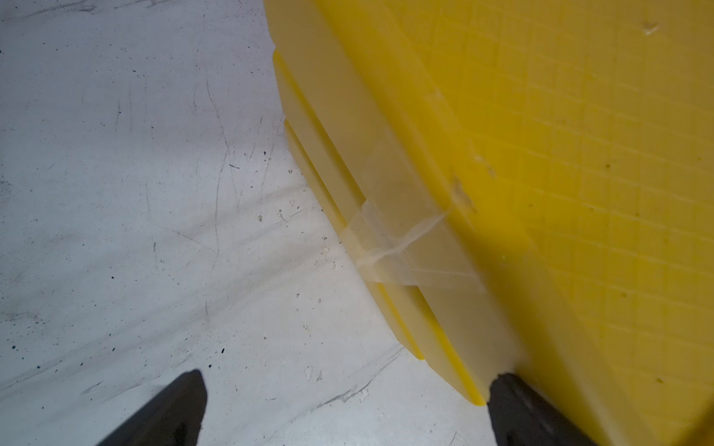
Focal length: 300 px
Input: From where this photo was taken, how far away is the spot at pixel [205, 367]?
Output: 0.263 metres
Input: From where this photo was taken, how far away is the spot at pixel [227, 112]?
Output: 0.298 metres
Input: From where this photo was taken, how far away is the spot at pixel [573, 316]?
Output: 0.077 metres
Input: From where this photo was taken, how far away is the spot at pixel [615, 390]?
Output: 0.076 metres
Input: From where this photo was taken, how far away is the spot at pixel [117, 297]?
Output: 0.261 metres
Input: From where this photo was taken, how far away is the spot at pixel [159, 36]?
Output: 0.298 metres
